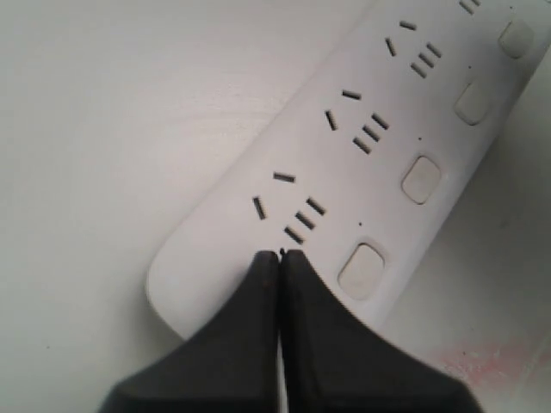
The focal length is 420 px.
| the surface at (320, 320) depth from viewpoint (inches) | 3 |
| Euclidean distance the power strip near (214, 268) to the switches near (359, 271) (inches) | 2 |
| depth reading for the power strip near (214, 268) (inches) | 5 |
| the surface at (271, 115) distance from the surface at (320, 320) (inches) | 4 |
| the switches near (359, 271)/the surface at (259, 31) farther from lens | surface at (259, 31) |
